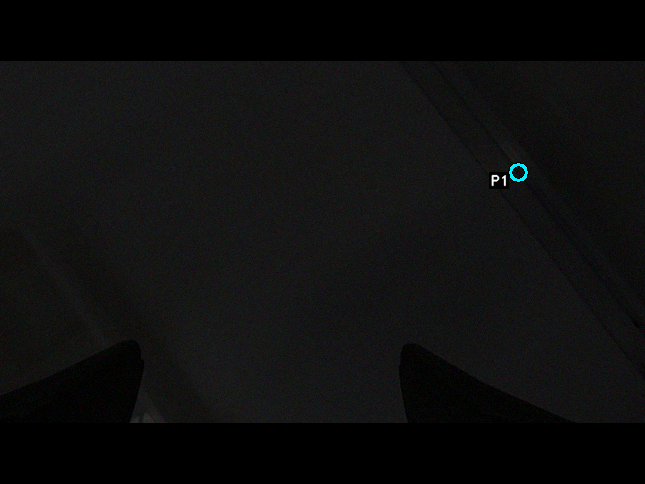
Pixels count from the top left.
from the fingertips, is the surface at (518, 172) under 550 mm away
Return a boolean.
True

